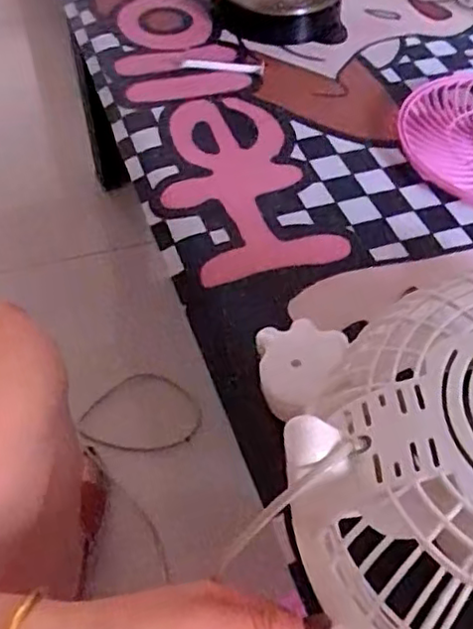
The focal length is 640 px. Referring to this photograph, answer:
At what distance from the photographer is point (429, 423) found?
256 millimetres

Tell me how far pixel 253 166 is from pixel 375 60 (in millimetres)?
200

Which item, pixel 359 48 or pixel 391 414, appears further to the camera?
pixel 359 48

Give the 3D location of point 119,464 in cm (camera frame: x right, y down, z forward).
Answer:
(-15.5, 19.9, 85.5)

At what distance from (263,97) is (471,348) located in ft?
1.298

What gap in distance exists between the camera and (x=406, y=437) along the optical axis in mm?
258

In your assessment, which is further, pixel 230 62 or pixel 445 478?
pixel 230 62

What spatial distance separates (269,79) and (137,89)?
0.126m

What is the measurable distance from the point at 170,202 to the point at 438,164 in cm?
22.7

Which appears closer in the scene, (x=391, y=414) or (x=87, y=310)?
(x=391, y=414)

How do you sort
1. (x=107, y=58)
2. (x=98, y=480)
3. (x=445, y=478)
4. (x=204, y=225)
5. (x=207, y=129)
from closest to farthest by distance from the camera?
(x=445, y=478) → (x=204, y=225) → (x=207, y=129) → (x=107, y=58) → (x=98, y=480)

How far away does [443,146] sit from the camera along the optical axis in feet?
1.787

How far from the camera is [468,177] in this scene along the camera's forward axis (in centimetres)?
52.6

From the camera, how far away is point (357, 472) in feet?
0.877

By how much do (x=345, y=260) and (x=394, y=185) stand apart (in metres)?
0.100

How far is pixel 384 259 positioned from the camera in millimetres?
480

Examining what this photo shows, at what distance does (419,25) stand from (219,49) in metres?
0.218

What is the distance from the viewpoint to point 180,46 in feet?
2.092

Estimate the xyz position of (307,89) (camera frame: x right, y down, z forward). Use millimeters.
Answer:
(67, -214, 604)

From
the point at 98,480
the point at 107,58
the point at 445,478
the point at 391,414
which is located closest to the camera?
the point at 445,478

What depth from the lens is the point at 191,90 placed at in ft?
1.933

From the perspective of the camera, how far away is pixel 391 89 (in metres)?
0.605

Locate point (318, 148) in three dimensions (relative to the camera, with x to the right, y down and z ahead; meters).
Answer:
(0.071, -0.145, 0.556)
